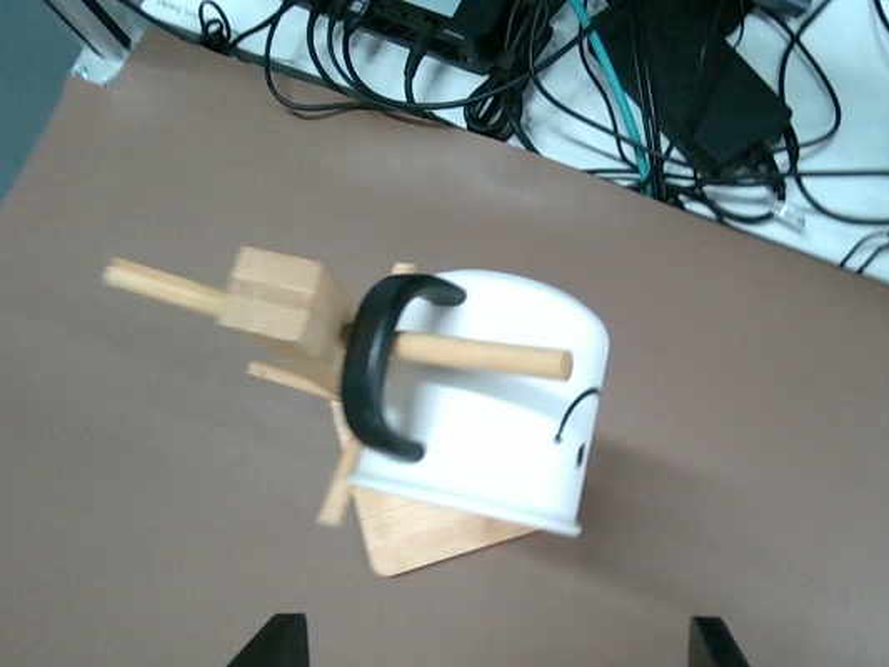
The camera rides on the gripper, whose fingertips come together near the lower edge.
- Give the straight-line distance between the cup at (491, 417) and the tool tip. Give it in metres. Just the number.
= 0.085
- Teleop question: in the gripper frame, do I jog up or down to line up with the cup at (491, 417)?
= up
